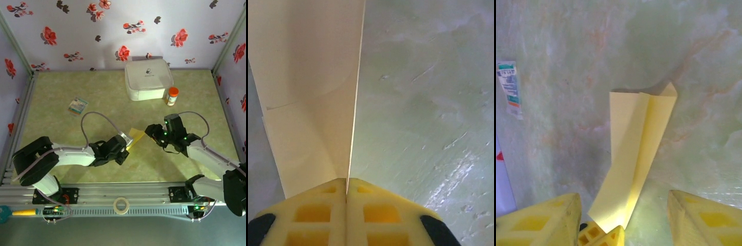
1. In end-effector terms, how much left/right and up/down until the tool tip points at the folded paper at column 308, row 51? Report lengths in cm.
About 2.0cm left and 3.8cm up.
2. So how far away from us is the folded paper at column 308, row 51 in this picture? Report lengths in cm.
Roughly 12.0cm from the viewpoint.
